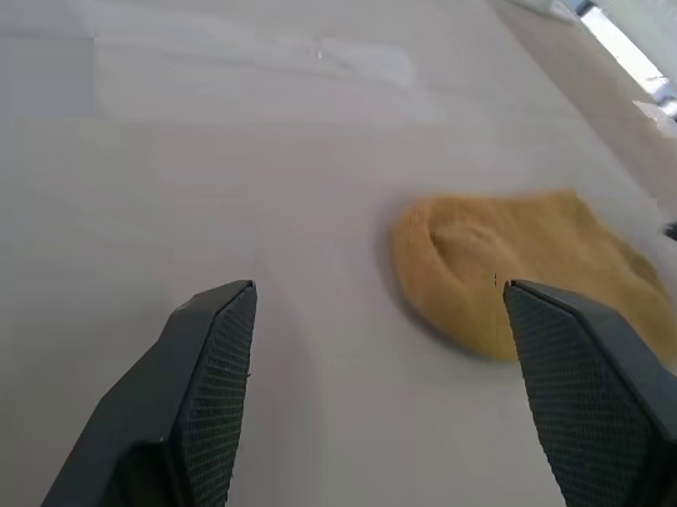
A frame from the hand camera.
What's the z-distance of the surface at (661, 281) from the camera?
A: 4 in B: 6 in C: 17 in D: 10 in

D

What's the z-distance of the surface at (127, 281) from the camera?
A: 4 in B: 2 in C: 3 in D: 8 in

A

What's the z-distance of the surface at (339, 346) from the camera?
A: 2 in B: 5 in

B

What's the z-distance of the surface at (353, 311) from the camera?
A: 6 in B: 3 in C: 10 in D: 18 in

A

